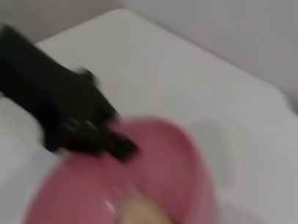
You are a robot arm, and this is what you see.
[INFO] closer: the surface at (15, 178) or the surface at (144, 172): the surface at (144, 172)
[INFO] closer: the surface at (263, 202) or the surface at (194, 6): the surface at (263, 202)
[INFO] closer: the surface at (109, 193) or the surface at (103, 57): the surface at (109, 193)
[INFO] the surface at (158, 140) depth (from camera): 0.392 m
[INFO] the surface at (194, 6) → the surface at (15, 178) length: 0.328 m
